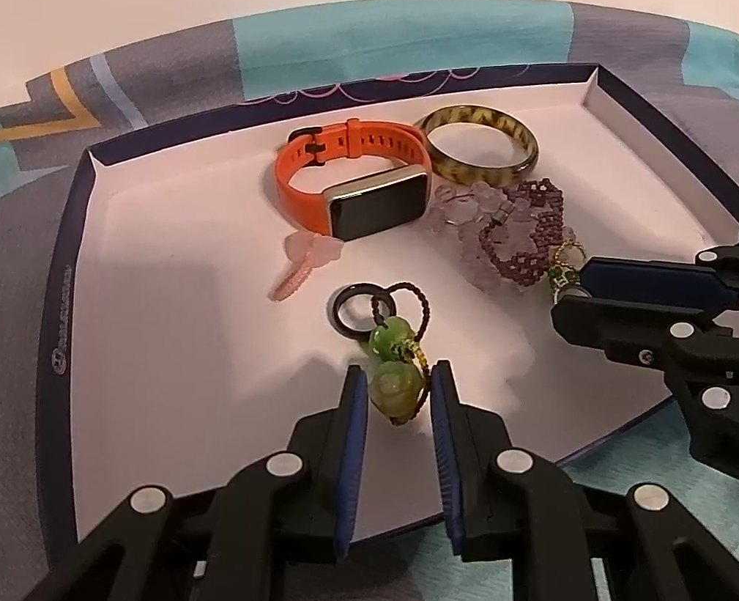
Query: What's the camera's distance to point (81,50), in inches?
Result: ~8.2 in
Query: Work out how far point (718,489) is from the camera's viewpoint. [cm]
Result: ~11.4 cm
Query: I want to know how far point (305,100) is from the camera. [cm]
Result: ~19.9 cm
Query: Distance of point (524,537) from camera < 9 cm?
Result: yes
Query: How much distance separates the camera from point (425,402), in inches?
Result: ~5.5 in
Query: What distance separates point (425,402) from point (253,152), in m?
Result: ~0.144 m
